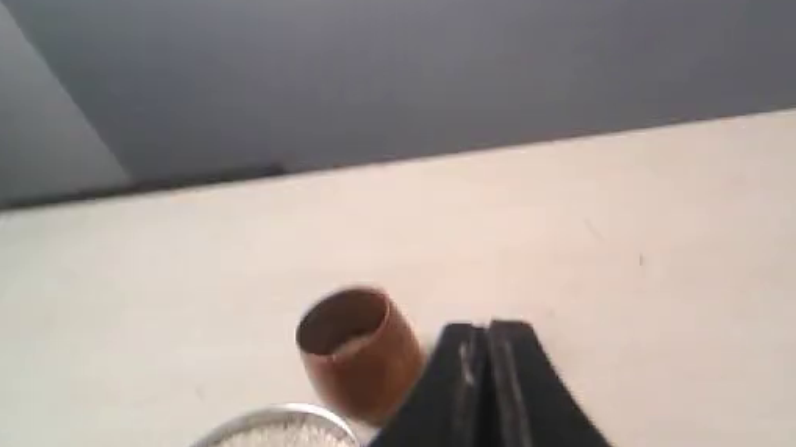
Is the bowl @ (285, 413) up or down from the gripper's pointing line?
Down

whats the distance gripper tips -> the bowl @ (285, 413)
Roughly 39.6 centimetres

